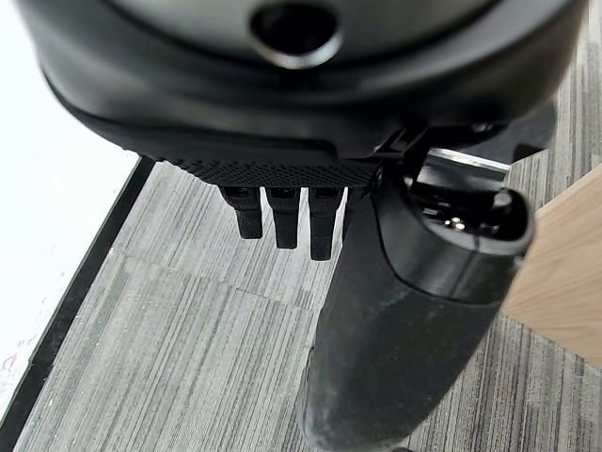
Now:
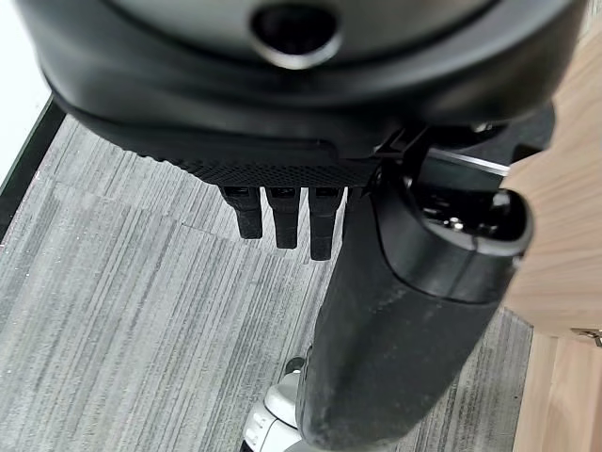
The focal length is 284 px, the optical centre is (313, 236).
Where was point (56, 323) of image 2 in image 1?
[120, 392]
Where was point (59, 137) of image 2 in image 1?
[131, 217]
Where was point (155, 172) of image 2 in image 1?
[213, 242]
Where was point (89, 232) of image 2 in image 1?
[154, 301]
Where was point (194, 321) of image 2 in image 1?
[248, 389]
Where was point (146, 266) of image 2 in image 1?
[203, 332]
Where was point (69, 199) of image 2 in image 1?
[137, 271]
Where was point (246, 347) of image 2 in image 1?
hidden
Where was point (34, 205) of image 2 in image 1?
[107, 279]
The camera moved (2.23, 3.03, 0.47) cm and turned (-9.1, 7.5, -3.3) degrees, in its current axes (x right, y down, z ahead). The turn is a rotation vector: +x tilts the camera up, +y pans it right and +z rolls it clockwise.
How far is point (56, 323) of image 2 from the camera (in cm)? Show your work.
Match in image 1: (120, 392)
Lens distortion: small
Without the rotation = (120, 392) rotated by (9.1, -7.5, 3.3) degrees = (69, 338)
Parallax in y = 338 − 323 = 15 px
Pixels from centre = 338 − 236 = 102 px
Depth = (focal length × move down − pixels from centre × move ahead) / parallax = (284 × 3.03 − 102 × 0.47) / 15 = (860.52 − 47.94) / 15 = 812.58 / 15 = 54.2 cm
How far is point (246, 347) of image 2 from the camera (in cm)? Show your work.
Match in image 1: hidden, so can't triangulate
Depth ≈ 56.2 cm
